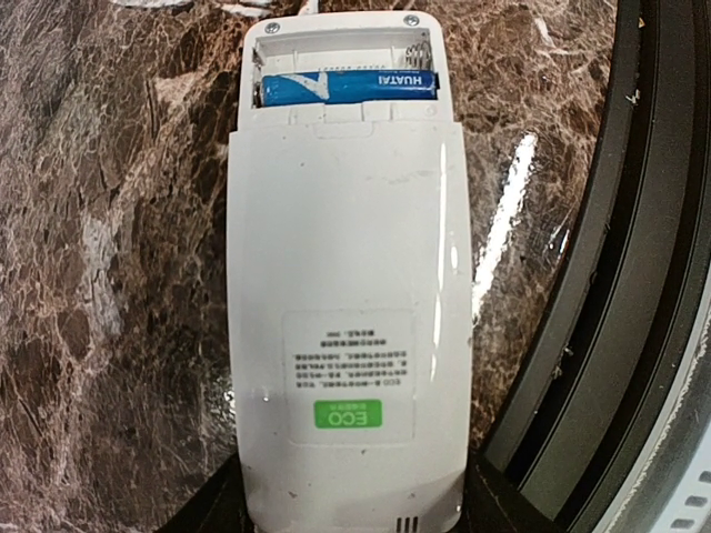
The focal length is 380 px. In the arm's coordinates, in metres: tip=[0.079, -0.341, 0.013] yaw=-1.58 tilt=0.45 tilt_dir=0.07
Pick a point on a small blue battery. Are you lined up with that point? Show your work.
Small blue battery: at (341, 86)
Going straight down, the gripper lands at: (355, 469)
Gap right in the picture: about -0.001 m
Gap up in the picture: about 0.096 m
Picture right, in the arm's axes = (cos(yaw), sin(yaw)) = (cos(-1.58), sin(-1.58)) = (-0.009, -1.000)
Picture up, in the arm's axes = (-sin(yaw), cos(yaw)) = (1.000, -0.009)
Move = gap right * picture right + gap up * picture up = -0.001 * (-0.009, -1.000) + 0.096 * (1.000, -0.009) = (0.096, 0.000) m
Target = tip + move = (0.079, -0.341) + (0.096, 0.000) = (0.175, -0.341) m
Length of the move = sqrt(0.096^2 + 0.000^2) = 0.096 m
Lined up (within 0.02 m)? 0.096 >= 0.02, so no
